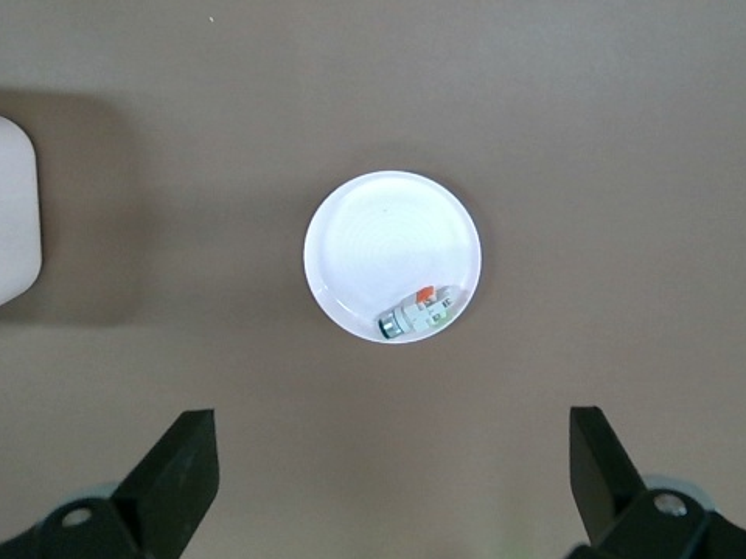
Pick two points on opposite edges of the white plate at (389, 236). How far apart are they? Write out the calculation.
True size ≈ 18.6 cm
Edges: (303, 256), (481, 256)
Size in pixels = 481 − 303 = 178 px
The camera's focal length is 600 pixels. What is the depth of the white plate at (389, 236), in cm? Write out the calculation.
Distance = focal length × true size ÷ size in pixels = 600 × 18.6 ÷ 178 = 62.7 cm
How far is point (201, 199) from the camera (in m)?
0.639
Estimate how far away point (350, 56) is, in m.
0.612
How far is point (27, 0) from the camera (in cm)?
61.1
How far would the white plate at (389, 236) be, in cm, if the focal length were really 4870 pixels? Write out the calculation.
Distance = focal length × true size ÷ size in pixels = 4870 × 18.6 ÷ 178 = 508.9 cm
